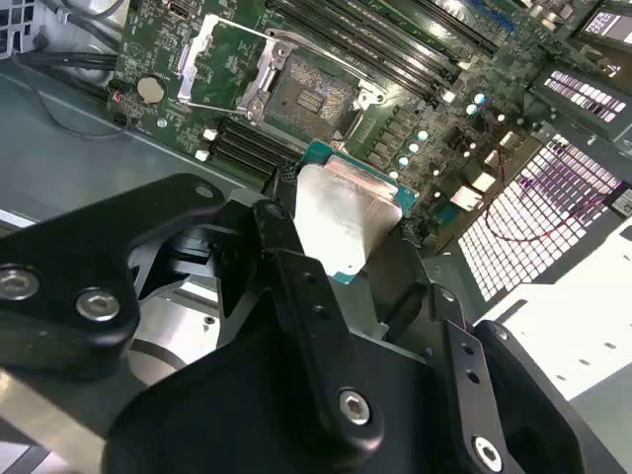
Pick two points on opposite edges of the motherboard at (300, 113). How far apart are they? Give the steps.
True span ≈ 33.0 cm
Edge pixels: (111, 113), (522, 113)
Span in pixels = 522 - 111 = 411 px
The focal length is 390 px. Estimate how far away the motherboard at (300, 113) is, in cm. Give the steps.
Distance = focal length · true span / span in pixels = 390 · 33.0 / 411 = 31.3 cm
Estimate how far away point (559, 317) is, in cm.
46.1
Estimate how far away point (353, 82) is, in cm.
29.7
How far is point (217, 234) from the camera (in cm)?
10.2
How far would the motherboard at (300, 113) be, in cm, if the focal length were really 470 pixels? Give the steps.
Distance = focal length · true span / span in pixels = 470 · 33.0 / 411 = 37.7 cm
